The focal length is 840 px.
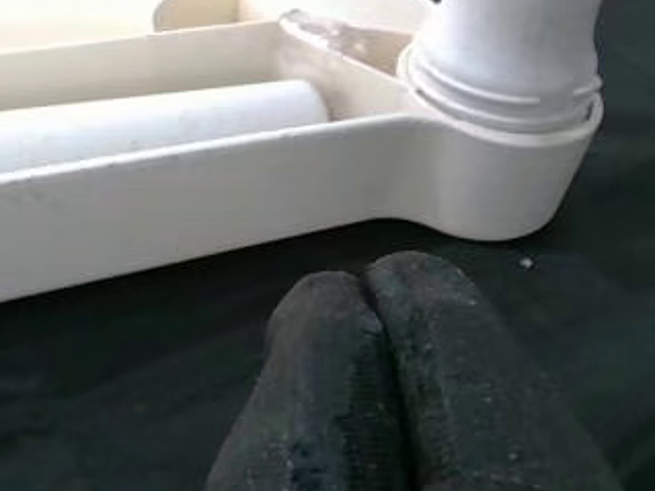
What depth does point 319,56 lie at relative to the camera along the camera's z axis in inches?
9.11

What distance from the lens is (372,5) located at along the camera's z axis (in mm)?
263

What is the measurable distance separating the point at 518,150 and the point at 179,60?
0.334ft

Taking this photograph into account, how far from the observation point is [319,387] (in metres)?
0.07

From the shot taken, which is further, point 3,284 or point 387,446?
point 3,284

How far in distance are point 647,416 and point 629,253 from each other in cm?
5.3

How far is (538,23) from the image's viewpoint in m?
0.20

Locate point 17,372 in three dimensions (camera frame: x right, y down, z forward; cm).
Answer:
(-7.0, 2.9, 19.0)

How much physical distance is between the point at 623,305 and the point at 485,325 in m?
0.15

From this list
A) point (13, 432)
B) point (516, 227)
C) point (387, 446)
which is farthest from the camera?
point (516, 227)

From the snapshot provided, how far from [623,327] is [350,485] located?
6.80 inches

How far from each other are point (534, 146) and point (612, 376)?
6.0 centimetres

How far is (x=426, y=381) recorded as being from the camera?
2.78 inches

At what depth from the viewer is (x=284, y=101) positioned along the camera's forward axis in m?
0.23

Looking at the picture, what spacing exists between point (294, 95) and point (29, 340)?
0.10 meters

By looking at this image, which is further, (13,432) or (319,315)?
(13,432)

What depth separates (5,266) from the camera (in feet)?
0.60

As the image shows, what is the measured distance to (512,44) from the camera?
0.20 m

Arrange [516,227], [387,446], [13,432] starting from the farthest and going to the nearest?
1. [516,227]
2. [13,432]
3. [387,446]

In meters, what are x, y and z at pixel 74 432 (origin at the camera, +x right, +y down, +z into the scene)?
(-0.054, 0.040, 0.181)

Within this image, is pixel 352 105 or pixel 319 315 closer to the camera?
pixel 319 315

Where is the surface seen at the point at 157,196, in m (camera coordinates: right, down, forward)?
(-0.038, -0.011, 0.188)

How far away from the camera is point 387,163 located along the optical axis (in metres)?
0.21
